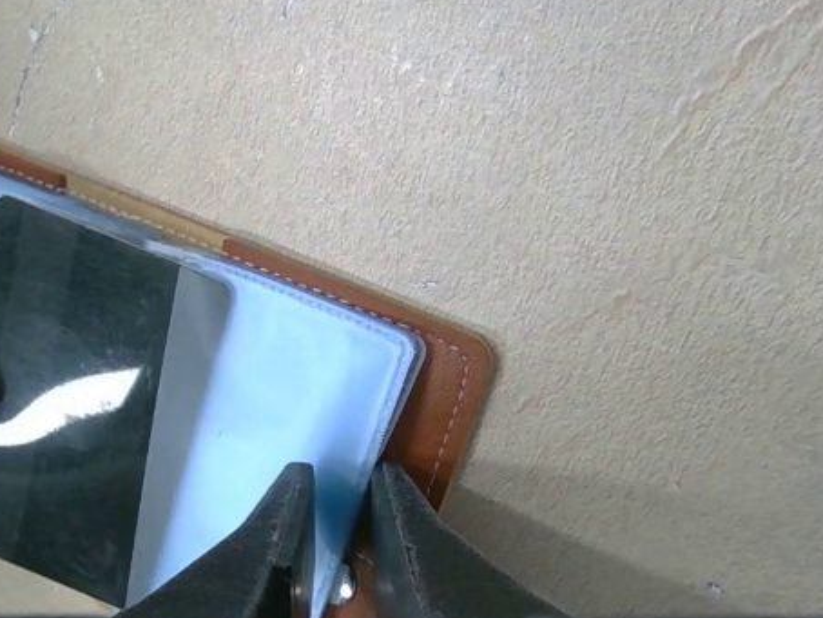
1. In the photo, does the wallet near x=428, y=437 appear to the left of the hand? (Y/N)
N.
